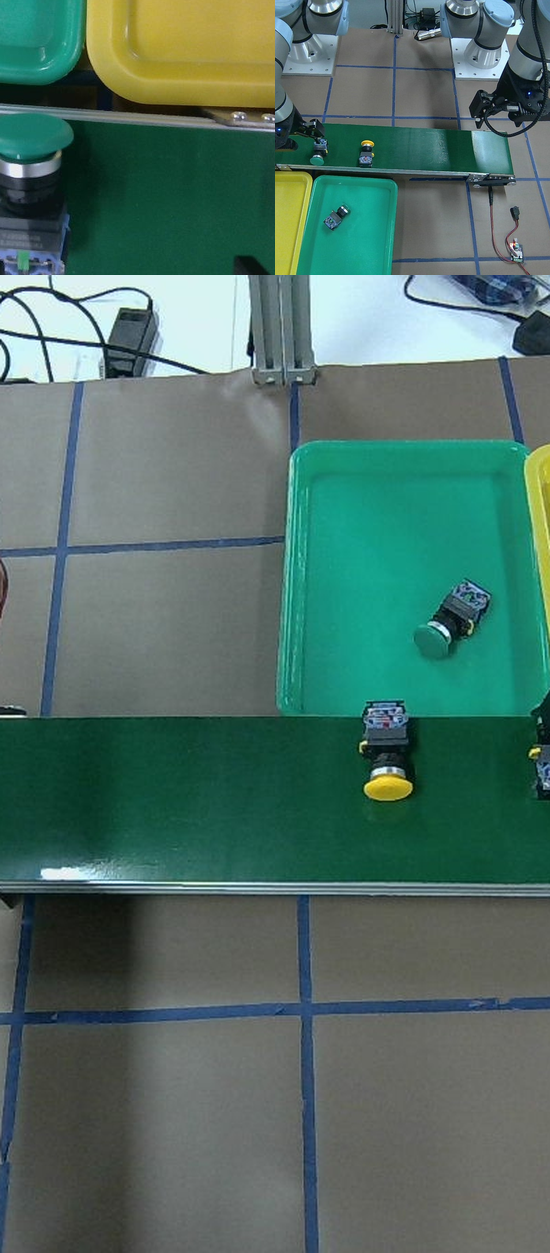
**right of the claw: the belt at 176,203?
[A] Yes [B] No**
A

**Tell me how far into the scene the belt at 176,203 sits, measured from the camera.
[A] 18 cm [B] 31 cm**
A

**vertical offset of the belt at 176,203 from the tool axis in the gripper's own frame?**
up: 2 cm

